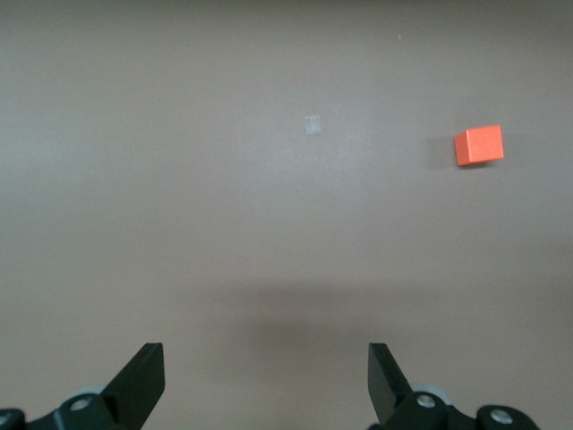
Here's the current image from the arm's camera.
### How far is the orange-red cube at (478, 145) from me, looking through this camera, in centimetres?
50.4 cm.

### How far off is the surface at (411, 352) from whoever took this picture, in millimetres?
570 mm.

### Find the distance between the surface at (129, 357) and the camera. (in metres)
0.616 m.

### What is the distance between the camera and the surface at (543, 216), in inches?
21.4 in.

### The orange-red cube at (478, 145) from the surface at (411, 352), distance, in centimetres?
34.3 cm.

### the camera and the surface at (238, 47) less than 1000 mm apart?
Yes.

